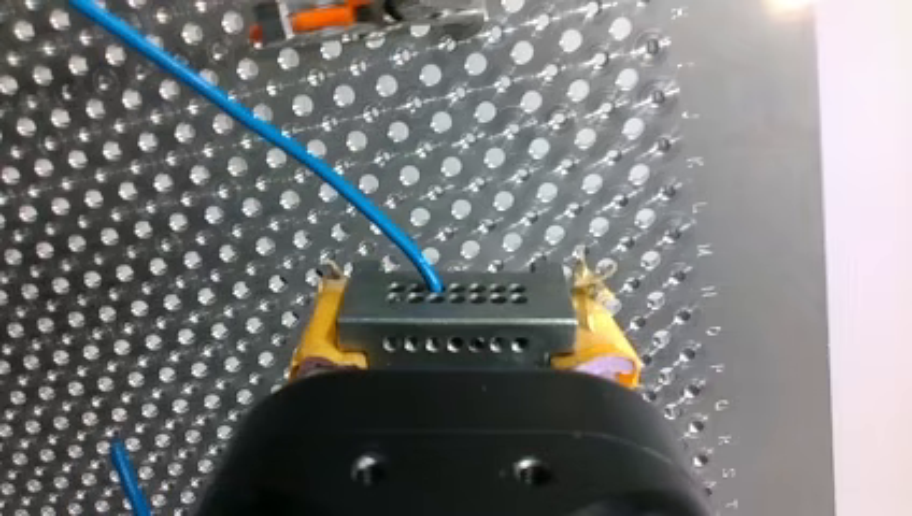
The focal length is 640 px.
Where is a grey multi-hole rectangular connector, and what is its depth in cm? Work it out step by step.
Position in the image: (497, 321)
Edge pixels: (340, 316), (573, 316)
Size in pixels = 573 - 340 = 233 px
Actual size ≈ 4.3 cm
Depth = focal length * actual size / size in pixels = 640 * 4.3 / 233 = 11.8 cm
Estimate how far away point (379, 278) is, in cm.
12.9
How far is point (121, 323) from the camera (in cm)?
34.9
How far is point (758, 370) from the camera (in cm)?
30.6
